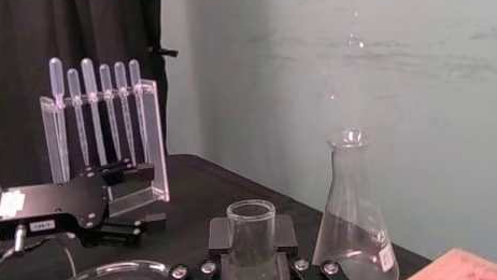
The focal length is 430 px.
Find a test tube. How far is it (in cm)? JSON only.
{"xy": [253, 247], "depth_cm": 14.7}
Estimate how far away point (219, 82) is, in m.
1.263
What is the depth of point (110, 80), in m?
0.613
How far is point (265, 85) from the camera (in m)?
1.079
